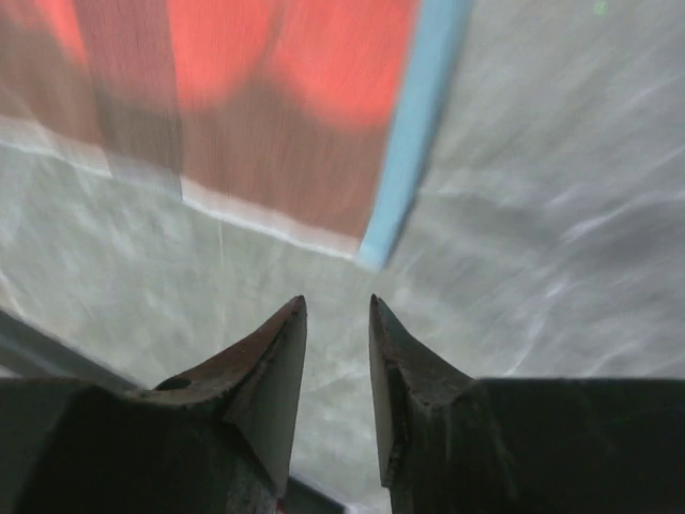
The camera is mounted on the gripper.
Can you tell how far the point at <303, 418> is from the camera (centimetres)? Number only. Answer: 31.8
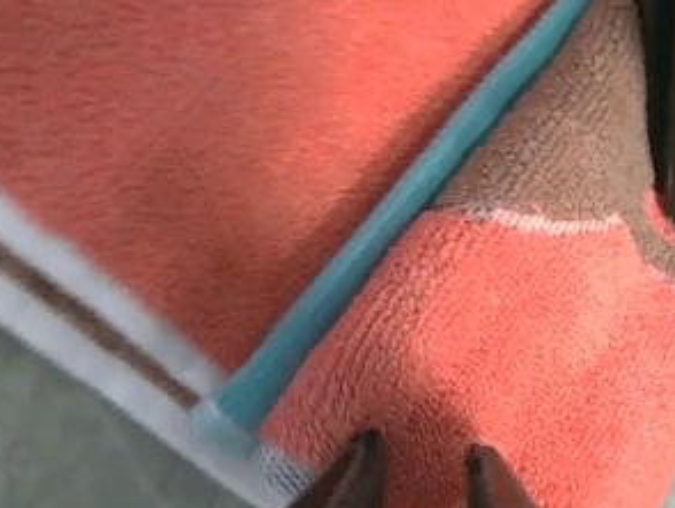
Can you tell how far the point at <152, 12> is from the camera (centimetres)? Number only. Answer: 14.0
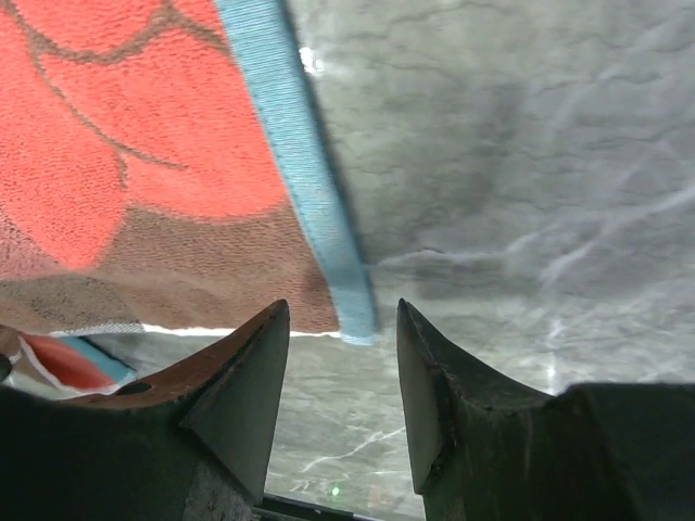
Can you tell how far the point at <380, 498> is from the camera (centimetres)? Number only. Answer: 32.7
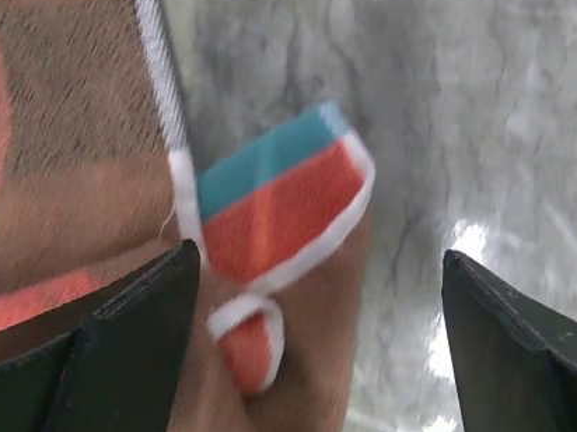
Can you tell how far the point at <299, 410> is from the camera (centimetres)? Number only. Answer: 17.4
